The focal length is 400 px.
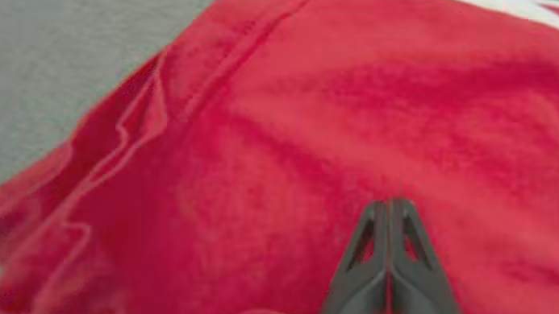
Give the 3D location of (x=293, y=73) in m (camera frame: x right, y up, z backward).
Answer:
(0.005, 0.026, -0.131)

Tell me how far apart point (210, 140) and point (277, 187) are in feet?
0.084

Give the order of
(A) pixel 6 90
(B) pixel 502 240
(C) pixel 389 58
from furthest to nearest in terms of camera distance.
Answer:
(A) pixel 6 90 > (C) pixel 389 58 > (B) pixel 502 240

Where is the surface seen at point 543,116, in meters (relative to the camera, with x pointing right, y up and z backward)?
(0.082, 0.013, -0.112)

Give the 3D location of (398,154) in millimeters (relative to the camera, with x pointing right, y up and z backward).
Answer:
(37, 1, -120)

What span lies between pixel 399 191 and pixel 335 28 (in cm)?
6.0

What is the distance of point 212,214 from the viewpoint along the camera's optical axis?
124mm

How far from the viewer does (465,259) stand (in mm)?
103

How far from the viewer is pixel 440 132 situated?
120 mm

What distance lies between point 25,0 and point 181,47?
14.0 cm

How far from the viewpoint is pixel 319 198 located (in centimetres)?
12.0

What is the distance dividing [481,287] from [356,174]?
0.159ft

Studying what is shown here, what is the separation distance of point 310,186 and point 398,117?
3.6 centimetres

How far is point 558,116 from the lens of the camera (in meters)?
0.111

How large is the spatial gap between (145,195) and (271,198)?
3.6cm

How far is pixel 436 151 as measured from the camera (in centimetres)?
11.9

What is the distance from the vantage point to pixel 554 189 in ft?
0.347

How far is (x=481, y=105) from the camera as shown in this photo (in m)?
0.118

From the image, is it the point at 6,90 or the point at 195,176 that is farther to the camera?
the point at 6,90

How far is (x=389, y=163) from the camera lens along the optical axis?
11.9 centimetres

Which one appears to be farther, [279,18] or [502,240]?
[279,18]

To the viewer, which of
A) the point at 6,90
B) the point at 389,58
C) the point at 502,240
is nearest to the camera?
the point at 502,240

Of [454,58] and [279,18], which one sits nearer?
[454,58]
